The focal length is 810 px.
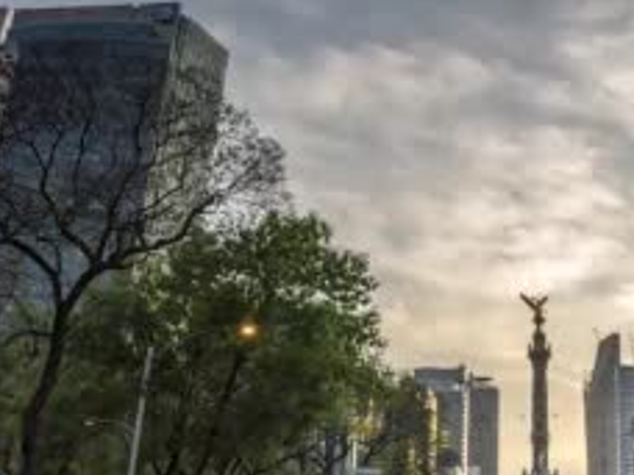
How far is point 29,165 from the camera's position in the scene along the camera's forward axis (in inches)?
1076

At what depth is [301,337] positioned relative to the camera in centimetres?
3702

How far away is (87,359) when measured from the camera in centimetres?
3923

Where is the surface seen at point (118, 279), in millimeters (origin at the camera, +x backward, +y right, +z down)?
(-39486, -8547, 2000)

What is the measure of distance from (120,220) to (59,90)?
4308 mm

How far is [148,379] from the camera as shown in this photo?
3712cm

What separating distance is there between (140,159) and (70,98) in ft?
8.66

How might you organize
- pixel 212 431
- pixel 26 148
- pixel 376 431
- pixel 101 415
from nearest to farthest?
pixel 26 148 → pixel 212 431 → pixel 101 415 → pixel 376 431

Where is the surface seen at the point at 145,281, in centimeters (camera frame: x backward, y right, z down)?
(-3882, -725, 210)

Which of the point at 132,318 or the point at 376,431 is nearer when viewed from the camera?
the point at 132,318

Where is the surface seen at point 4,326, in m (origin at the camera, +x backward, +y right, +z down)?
(-48.63, -16.29, 5.01)

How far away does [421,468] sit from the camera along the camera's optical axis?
76.0m

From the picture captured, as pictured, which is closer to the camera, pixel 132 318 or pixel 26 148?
pixel 26 148

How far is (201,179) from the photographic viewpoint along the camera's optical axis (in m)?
28.1

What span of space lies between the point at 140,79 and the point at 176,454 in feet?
58.0

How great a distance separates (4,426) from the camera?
42733 mm

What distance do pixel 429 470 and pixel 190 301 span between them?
47.1m

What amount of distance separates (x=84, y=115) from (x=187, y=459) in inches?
1092

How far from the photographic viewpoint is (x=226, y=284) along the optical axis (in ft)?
122

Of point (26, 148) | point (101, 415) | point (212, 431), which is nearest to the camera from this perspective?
point (26, 148)

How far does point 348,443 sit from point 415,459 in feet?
68.2

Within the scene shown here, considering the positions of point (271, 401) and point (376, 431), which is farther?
point (376, 431)

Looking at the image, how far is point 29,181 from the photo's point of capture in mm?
29317
